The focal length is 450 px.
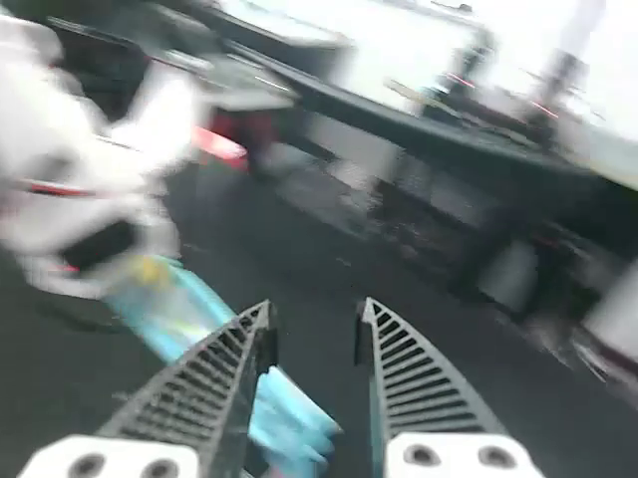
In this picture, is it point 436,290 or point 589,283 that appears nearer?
point 436,290

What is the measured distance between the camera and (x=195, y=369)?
0.097 m

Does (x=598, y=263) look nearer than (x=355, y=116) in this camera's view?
No

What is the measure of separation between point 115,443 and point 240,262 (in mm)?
442

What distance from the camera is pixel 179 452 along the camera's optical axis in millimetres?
74

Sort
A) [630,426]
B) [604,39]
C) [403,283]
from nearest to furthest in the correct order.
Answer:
[630,426]
[403,283]
[604,39]

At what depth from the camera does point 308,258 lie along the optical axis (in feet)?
1.785

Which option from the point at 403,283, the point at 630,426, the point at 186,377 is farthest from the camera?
the point at 403,283

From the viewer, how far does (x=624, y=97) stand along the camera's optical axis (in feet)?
3.875

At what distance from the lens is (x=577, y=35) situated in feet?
3.818

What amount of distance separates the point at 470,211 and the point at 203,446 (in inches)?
20.15

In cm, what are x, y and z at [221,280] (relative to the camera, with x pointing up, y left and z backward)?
(-4.9, 9.7, -48.2)

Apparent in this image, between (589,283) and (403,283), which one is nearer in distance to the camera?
(403,283)

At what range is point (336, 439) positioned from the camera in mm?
360

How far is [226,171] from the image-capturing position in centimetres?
67.8

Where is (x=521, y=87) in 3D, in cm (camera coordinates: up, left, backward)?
(41.4, -58.7, -127.5)

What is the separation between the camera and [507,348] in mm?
484

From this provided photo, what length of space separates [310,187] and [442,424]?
0.593 metres

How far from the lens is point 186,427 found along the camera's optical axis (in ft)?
0.268

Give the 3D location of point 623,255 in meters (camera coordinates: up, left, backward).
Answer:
(-0.055, -0.805, -1.175)

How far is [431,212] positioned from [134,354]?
378mm

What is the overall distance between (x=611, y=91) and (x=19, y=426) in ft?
4.634

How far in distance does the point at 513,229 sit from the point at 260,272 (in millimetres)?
296
